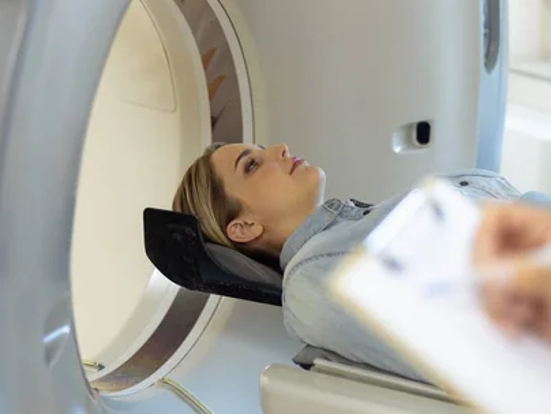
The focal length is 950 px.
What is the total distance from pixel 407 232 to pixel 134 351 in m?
0.83

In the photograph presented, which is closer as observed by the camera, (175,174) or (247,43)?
(247,43)

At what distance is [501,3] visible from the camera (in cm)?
136

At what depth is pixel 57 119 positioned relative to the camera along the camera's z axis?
652mm

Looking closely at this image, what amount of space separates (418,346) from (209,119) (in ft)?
2.99

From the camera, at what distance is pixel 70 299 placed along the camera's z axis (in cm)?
73

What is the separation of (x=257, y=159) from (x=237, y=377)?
0.87 feet

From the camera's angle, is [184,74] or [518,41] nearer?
[184,74]

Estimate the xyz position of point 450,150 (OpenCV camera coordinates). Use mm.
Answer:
(235, -75, 1275)

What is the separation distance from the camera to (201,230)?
1100 mm

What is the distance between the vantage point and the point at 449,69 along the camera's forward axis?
1232 millimetres

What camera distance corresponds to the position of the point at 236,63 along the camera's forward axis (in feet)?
3.85

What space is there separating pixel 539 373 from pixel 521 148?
1780mm

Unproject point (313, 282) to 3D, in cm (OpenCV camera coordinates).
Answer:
(4, 7, 93)

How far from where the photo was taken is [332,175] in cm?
120

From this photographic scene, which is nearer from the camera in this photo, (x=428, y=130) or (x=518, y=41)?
(x=428, y=130)

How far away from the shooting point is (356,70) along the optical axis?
3.80ft

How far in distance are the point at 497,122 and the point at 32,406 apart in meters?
0.88

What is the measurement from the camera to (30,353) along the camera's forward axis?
0.68m

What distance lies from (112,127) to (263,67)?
1.20ft

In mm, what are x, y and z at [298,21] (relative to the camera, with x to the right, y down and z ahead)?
(26, -217, 1119)

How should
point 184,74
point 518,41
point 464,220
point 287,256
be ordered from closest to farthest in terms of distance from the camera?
1. point 464,220
2. point 287,256
3. point 184,74
4. point 518,41

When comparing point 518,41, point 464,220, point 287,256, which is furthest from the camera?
point 518,41
